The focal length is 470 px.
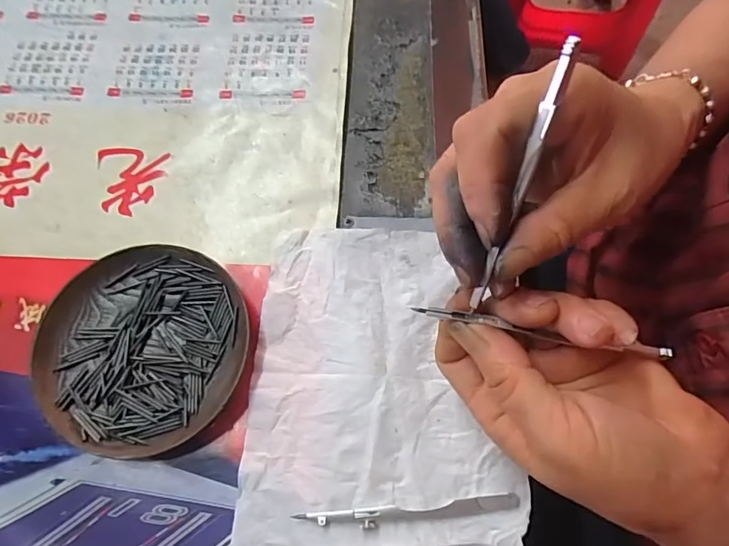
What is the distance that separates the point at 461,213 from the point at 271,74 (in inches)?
9.00

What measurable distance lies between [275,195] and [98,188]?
0.121 meters

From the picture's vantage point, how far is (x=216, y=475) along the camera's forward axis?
9.97 inches

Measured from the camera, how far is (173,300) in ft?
0.923

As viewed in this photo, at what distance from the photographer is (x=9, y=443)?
0.260 metres

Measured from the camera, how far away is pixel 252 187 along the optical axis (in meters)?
0.312

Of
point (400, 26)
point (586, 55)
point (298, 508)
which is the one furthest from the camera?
point (586, 55)

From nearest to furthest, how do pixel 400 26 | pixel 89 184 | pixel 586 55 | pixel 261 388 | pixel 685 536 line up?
pixel 685 536 < pixel 261 388 < pixel 89 184 < pixel 400 26 < pixel 586 55

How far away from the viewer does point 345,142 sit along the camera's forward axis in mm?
324

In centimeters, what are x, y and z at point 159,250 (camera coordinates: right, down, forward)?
(-12.3, -1.3, 28.4)

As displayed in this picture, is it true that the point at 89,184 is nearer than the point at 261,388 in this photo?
No

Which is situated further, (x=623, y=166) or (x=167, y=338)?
(x=167, y=338)

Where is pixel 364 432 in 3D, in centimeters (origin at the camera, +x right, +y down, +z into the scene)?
(0.0, 8.4, 24.9)

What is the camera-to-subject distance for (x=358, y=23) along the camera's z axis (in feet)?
1.184

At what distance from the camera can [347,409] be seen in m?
0.252

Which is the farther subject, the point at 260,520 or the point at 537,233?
the point at 260,520

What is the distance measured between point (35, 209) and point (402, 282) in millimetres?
248

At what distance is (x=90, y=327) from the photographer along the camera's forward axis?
0.276 m

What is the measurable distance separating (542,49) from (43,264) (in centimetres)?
109.2

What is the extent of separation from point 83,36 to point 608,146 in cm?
38.7

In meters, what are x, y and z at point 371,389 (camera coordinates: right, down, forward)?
(0.004, 0.063, 0.254)

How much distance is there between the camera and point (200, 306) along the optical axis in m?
0.276

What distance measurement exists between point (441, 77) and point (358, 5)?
0.092 m
